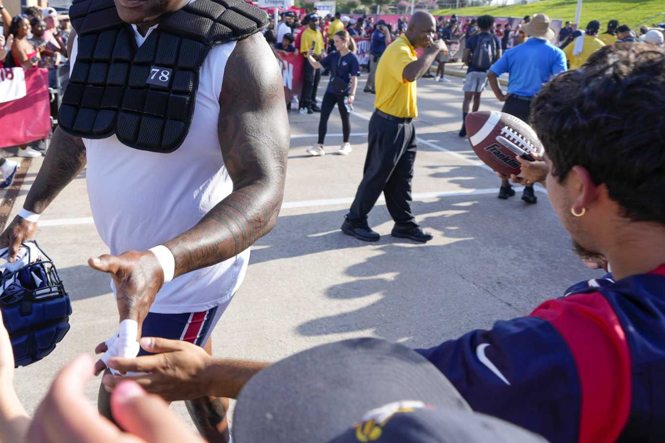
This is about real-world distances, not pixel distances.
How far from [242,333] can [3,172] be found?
4.30m

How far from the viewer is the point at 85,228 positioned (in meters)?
5.46

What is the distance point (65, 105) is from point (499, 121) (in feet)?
6.10

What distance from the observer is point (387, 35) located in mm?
17734

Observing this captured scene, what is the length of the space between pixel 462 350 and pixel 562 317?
0.17 metres

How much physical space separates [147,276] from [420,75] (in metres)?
4.59

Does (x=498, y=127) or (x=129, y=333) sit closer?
(x=129, y=333)

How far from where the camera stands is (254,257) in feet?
16.9

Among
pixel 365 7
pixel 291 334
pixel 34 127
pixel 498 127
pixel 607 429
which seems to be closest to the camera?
pixel 607 429

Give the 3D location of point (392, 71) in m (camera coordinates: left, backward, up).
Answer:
(-0.54, -5.41, 1.36)

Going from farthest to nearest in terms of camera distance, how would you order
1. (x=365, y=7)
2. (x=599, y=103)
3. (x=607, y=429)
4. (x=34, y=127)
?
(x=365, y=7) > (x=34, y=127) > (x=599, y=103) > (x=607, y=429)

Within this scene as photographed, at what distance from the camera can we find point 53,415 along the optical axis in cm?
60

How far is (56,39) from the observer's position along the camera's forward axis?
1057 cm

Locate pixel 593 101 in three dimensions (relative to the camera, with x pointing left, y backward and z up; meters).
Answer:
(-0.46, -1.05, 0.21)

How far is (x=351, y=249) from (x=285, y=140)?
353 centimetres

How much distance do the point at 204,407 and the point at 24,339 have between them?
703mm

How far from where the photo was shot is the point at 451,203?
6.84 meters

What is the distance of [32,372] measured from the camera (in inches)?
129

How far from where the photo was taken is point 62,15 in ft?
48.8

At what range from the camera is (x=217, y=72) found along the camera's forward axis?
76.0 inches

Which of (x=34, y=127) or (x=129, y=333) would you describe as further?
(x=34, y=127)

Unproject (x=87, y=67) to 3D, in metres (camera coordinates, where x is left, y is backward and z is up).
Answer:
(0.87, -2.10, 0.55)

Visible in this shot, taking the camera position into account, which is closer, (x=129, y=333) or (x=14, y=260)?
(x=129, y=333)
